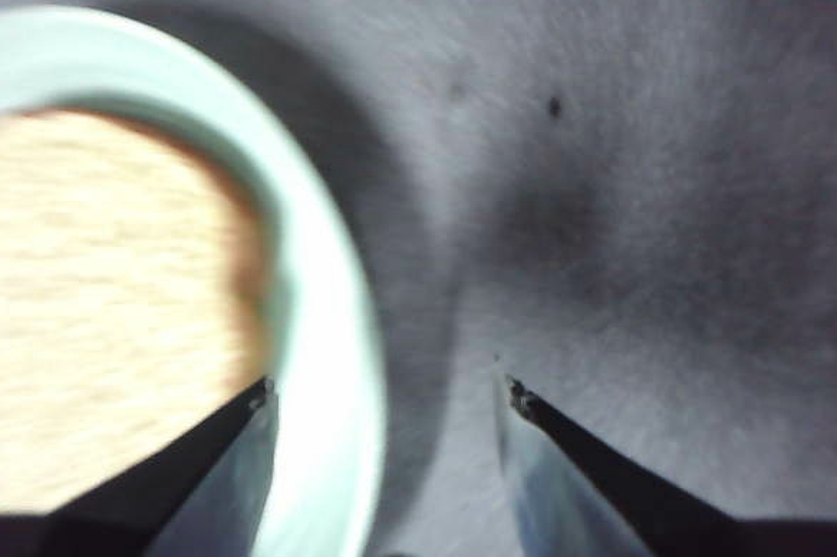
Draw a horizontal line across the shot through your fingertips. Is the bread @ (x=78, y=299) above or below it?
Above
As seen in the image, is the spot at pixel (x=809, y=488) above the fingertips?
No
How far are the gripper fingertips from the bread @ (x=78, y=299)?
Roughly 10.0 cm
